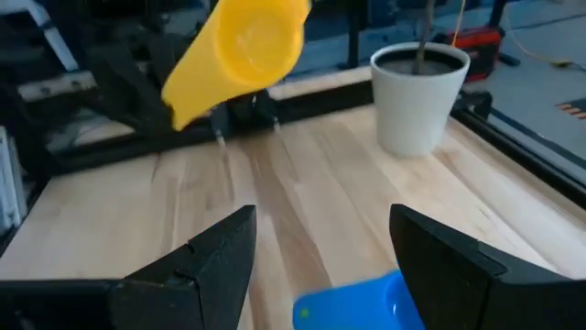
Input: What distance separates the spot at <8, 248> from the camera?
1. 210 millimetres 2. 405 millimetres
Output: 2.
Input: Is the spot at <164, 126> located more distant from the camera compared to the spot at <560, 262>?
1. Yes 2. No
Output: 2.
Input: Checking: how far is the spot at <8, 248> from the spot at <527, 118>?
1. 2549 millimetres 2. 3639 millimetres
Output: 1.
